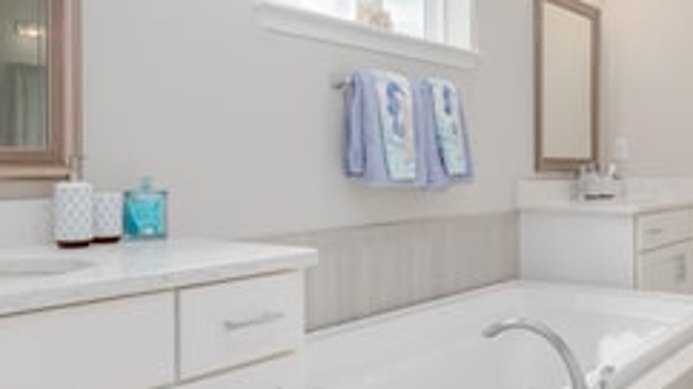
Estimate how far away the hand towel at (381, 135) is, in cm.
233.8
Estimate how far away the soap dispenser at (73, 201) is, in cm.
157.5
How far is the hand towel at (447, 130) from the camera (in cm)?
266.3
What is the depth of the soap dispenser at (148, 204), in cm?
171.6
